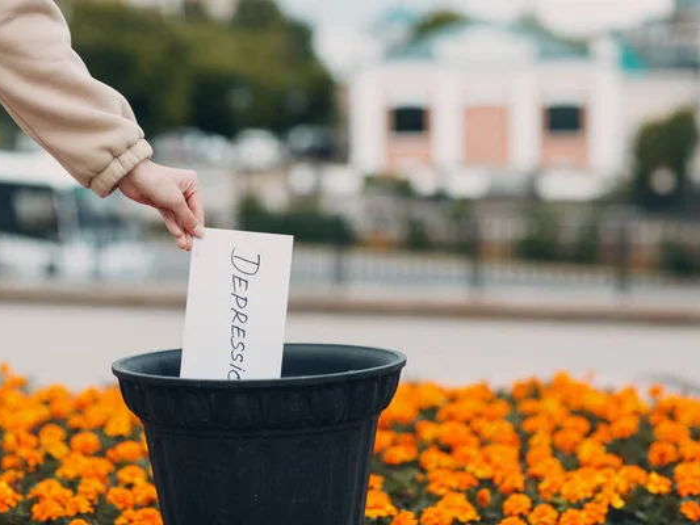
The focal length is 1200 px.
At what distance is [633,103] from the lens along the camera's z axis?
60.1 metres

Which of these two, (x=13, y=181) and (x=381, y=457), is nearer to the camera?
(x=381, y=457)

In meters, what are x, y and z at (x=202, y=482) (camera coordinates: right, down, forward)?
(-0.31, 0.46, 2.52)

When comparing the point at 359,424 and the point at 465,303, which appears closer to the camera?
the point at 359,424

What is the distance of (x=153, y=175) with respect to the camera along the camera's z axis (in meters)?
2.50

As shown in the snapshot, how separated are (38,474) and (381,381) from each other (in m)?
1.88

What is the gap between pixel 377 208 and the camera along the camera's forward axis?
36.7 meters

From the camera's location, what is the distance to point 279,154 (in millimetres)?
69715

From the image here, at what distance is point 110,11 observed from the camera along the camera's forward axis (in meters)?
41.7

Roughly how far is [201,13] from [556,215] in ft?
200

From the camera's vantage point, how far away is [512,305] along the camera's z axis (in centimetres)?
1399

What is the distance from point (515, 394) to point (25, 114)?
142 inches

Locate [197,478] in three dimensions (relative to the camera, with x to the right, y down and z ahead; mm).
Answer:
(-321, 455, 2523)

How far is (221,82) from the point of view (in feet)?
185

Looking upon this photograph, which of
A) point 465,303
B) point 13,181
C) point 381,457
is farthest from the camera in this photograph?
point 13,181

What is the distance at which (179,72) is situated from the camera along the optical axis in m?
42.4

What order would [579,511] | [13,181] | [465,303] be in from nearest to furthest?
[579,511] < [465,303] < [13,181]

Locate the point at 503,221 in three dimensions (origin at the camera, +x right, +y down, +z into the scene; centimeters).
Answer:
(216, -58, 1686)

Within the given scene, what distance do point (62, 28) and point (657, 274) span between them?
44.3ft

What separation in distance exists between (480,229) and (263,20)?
66.6 meters

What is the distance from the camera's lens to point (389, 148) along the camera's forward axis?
2289 inches

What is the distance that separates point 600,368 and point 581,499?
234 inches

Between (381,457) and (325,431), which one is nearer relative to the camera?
(325,431)
